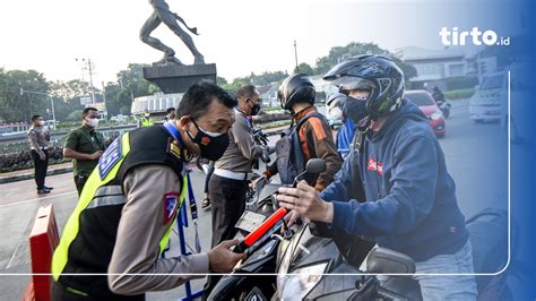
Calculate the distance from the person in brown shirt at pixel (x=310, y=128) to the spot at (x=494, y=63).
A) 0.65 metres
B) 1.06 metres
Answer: B
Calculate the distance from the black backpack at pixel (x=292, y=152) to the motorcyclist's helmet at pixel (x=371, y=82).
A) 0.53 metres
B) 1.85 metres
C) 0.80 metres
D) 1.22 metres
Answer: C
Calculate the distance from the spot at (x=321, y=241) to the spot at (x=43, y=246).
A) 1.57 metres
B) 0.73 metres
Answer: A
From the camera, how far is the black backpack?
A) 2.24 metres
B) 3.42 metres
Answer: B
